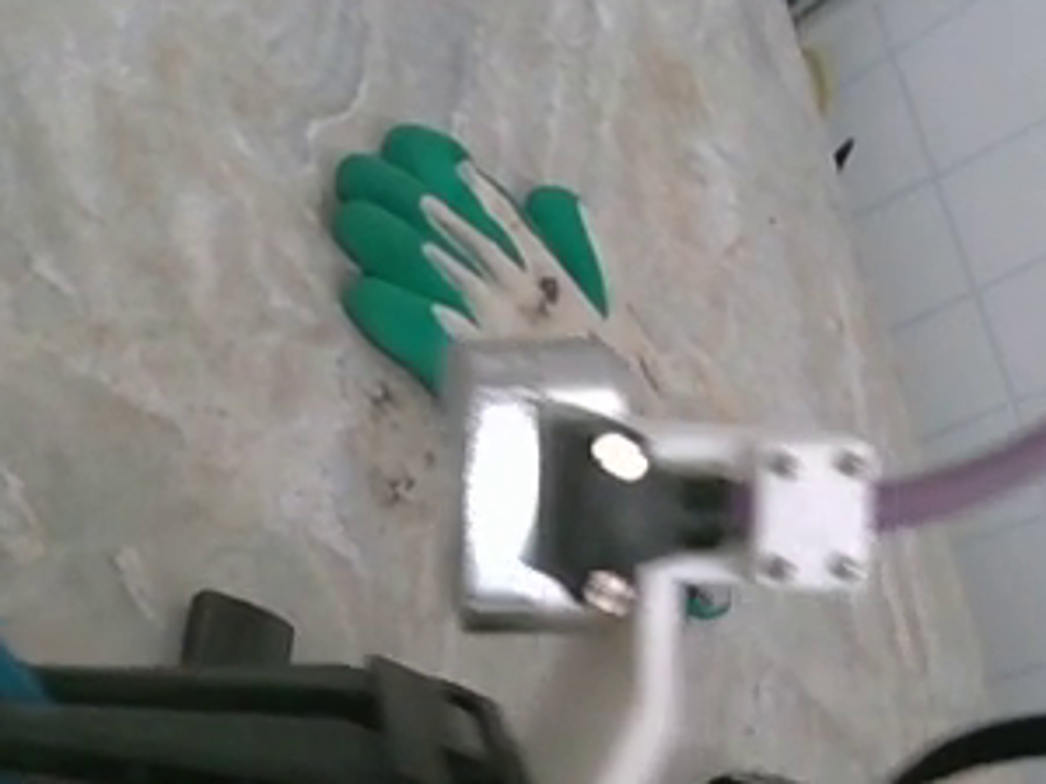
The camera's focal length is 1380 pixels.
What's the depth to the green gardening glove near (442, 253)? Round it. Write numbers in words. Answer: Forty-seven centimetres.
